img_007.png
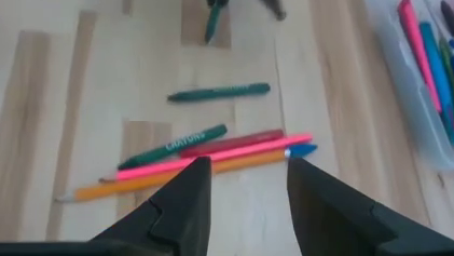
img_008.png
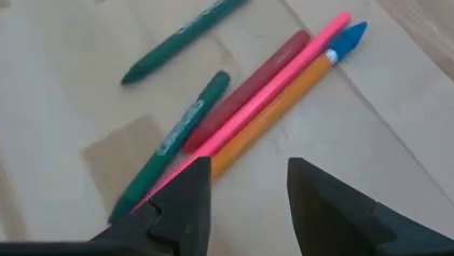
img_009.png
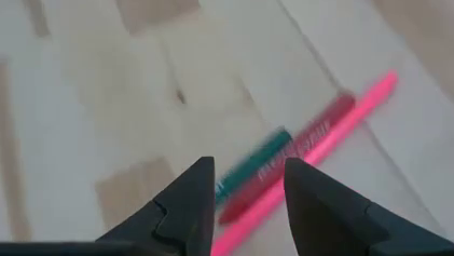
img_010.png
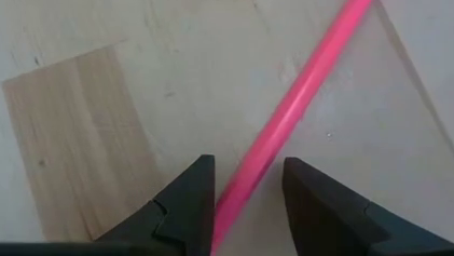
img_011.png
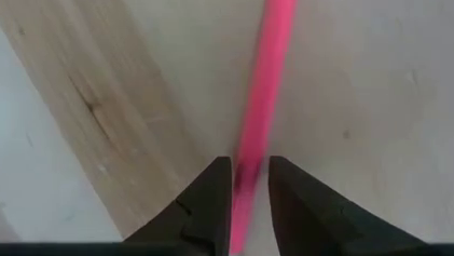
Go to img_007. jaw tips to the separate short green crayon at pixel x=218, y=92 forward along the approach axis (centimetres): 18.5
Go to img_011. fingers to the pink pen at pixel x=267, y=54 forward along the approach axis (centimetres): 0.5
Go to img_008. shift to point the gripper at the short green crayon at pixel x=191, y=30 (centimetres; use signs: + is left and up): [2.4, 3.0]
